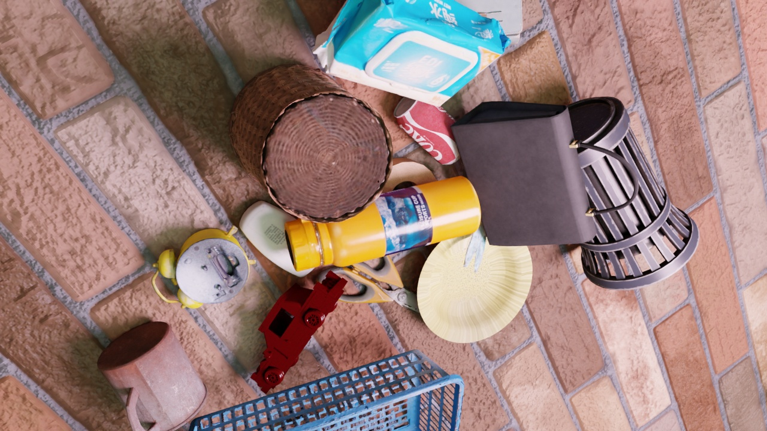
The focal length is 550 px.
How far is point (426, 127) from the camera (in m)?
0.672
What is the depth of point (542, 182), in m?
0.614
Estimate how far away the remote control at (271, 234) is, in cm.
69.1
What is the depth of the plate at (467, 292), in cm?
80.1
